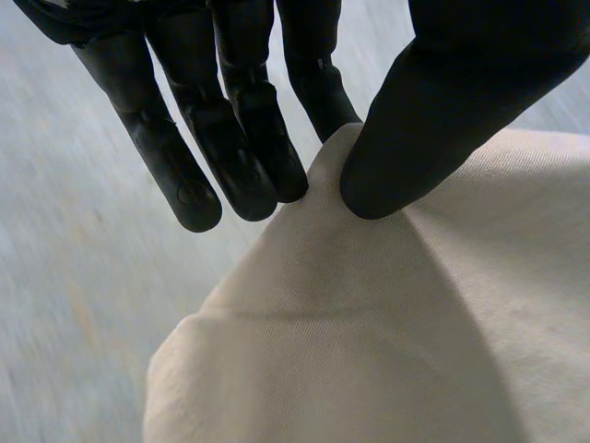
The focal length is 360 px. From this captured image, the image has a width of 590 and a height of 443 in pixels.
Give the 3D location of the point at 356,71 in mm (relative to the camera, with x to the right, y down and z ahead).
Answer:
(133, -337, 794)

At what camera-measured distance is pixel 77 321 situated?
1.829 ft

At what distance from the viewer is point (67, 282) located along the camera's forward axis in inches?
22.44

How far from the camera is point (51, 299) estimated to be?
0.561 meters

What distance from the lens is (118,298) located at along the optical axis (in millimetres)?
573

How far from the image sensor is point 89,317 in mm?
561

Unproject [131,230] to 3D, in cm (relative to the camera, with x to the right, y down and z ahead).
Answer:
(-27.5, 1.0, 60.3)

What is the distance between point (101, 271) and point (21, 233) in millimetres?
143

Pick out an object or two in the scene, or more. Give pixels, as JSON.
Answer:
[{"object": "beige cloth", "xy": [387, 323]}]

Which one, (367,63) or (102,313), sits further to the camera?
(367,63)

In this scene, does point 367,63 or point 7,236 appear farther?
point 367,63

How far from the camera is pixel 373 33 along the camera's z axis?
820mm

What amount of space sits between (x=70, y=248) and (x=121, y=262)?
3.33 inches

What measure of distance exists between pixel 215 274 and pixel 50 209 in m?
0.296

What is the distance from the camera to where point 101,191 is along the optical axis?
61.5 centimetres

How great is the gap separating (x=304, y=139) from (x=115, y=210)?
36.3 cm

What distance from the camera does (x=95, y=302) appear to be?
56.7cm
